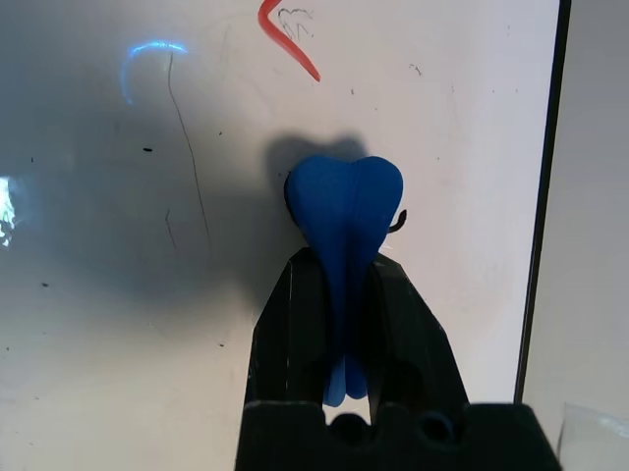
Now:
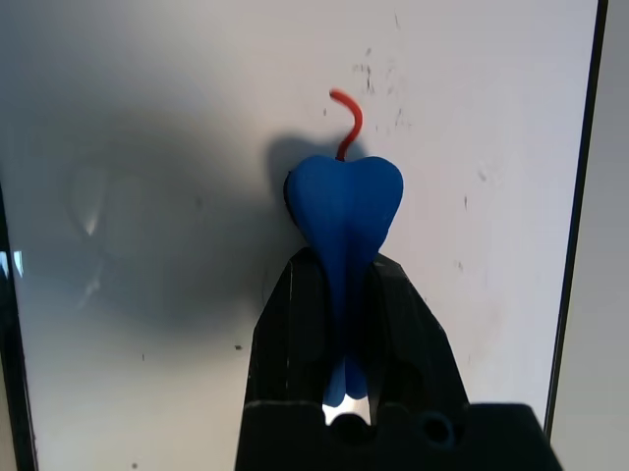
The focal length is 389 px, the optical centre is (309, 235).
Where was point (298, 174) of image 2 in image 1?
on the gripper
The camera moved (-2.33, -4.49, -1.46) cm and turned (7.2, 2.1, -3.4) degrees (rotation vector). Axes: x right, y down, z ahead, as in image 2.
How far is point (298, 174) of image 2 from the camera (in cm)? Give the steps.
Match in image 1: it moves with the camera, so can't triangulate
Depth: about 10.6 cm
